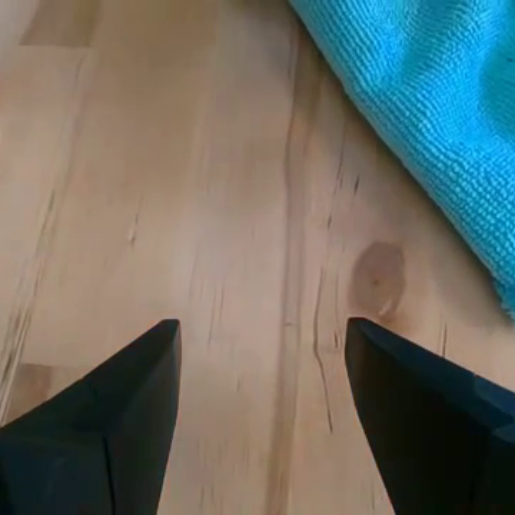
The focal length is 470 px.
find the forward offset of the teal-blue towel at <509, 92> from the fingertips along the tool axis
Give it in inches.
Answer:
2.9in ahead.
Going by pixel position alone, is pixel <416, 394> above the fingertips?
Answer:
No.
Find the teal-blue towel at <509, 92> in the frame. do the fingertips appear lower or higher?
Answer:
The fingertips are lower in the frame.
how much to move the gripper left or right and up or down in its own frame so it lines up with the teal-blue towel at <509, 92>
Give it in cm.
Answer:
It's 8.8cm right and 5.4cm up in the gripper's frame.
